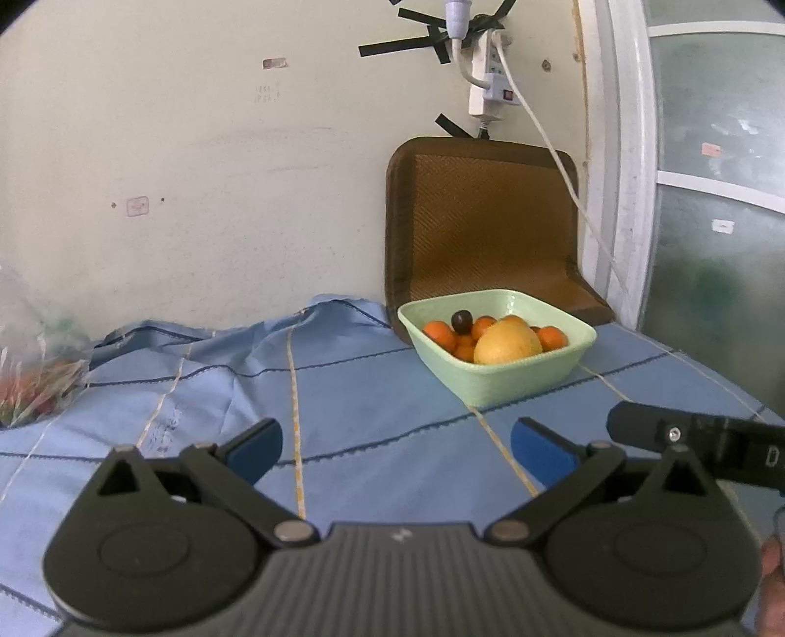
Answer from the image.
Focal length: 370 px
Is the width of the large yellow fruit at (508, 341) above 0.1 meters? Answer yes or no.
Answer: no
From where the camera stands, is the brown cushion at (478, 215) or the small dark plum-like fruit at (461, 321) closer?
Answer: the small dark plum-like fruit
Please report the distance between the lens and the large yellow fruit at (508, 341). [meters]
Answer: 0.312 meters
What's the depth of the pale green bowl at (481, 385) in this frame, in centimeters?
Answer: 30.4 centimeters
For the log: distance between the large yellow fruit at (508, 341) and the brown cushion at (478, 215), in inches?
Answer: 11.1 inches
